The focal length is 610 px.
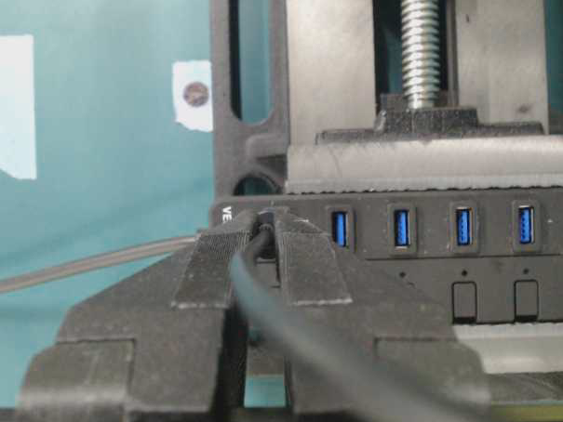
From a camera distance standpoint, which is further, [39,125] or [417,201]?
[39,125]

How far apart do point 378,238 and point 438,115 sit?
0.049m

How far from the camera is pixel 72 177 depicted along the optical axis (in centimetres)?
26.2

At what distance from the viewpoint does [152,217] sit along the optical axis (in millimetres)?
261

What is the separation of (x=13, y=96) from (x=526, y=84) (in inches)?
8.33

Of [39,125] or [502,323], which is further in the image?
[39,125]

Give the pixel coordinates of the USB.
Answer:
(261,233)

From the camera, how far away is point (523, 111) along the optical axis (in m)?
0.229

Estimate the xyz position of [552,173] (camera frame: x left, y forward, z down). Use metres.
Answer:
(-0.091, 0.204, -0.013)

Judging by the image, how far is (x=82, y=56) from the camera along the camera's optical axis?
26.2 cm

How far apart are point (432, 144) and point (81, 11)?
16.2cm

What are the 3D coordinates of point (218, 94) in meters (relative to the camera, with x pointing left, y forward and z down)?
(0.026, 0.254, -0.049)

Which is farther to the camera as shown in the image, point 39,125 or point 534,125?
point 39,125

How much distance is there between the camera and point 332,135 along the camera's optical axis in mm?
210

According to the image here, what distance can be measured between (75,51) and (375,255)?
0.519 feet

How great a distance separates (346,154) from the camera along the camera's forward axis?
0.673 feet

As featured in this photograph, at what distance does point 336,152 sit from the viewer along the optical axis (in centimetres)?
20.5

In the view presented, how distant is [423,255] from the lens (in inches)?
7.99
